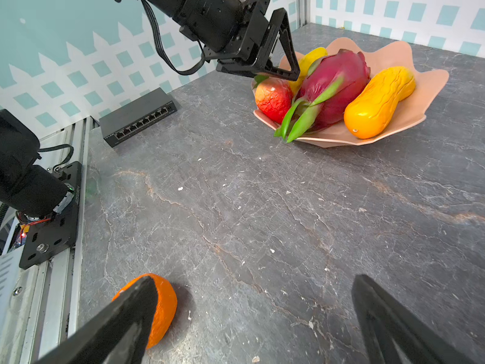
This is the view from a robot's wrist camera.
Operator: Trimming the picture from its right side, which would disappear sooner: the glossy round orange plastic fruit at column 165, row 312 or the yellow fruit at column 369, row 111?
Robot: The yellow fruit
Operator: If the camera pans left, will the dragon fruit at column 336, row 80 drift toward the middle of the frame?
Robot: No
